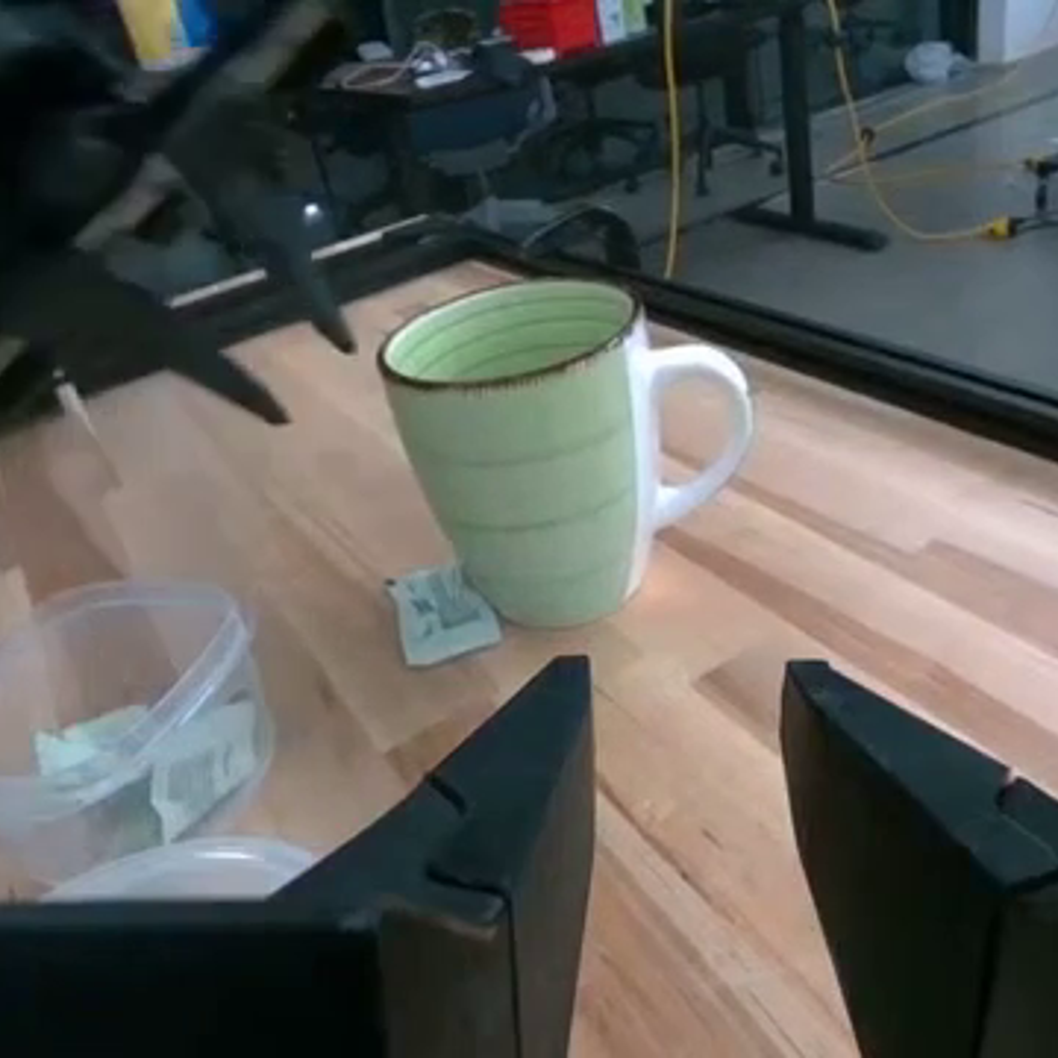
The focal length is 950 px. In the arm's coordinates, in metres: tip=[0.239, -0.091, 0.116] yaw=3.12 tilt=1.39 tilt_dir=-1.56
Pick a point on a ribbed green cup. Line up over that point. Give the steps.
Ribbed green cup: at (524, 442)
Going straight down, the gripper lands: below the picture
Gap right in the picture ≈ -0.047 m
Gap up in the picture ≈ 0.176 m
Picture right, in the arm's axes = (cos(yaw), sin(yaw)) = (cos(3.12), sin(3.12)) = (-1.000, 0.022)
Picture up, in the arm's axes = (-sin(yaw), cos(yaw)) = (-0.022, -1.000)
Move = gap right × picture right + gap up × picture up = -0.047 × (-1.000, 0.022) + 0.176 × (-0.022, -1.000) = (0.043, -0.177) m
Goal = tip + move = (0.239, -0.091) + (0.043, -0.177) = (0.282, -0.268) m
Length of the move = √(0.043² + (-0.177)²) = 0.182 m
Already lined up (within 0.02 m)? 0.182 ≥ 0.02, so no
